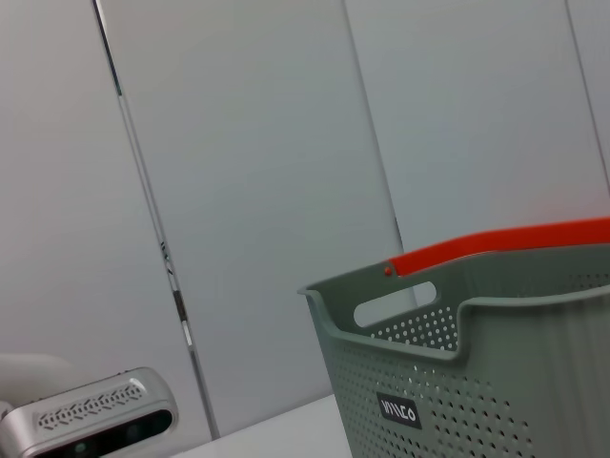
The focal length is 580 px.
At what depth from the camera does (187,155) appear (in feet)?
2.643

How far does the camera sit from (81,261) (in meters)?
0.760

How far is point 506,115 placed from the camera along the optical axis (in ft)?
2.191

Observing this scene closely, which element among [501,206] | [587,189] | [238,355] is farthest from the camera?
[238,355]

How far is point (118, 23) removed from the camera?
780 mm

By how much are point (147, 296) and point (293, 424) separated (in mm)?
261

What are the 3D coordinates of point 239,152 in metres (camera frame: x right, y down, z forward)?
(-0.102, -0.113, 0.829)

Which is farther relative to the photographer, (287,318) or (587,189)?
(287,318)

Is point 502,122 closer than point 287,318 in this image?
Yes

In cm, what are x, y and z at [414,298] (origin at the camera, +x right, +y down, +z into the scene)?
(16.6, 10.8, 92.9)

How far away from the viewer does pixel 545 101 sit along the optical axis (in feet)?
2.027

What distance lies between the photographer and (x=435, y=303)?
2.193 feet

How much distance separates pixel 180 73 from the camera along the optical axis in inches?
31.70

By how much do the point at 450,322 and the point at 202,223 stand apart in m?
0.363

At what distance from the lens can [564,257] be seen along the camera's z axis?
0.585m

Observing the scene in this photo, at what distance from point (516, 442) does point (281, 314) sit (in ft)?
1.727

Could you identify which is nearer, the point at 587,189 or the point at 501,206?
the point at 587,189

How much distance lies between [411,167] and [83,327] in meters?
0.501

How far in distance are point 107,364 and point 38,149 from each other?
11.55 inches

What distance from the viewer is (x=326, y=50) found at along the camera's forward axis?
0.875 m

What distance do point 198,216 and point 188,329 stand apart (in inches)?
6.22

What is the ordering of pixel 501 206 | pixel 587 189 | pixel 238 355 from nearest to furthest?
pixel 587 189 → pixel 501 206 → pixel 238 355

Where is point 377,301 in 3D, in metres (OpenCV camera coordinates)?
(0.105, 0.109, 0.900)
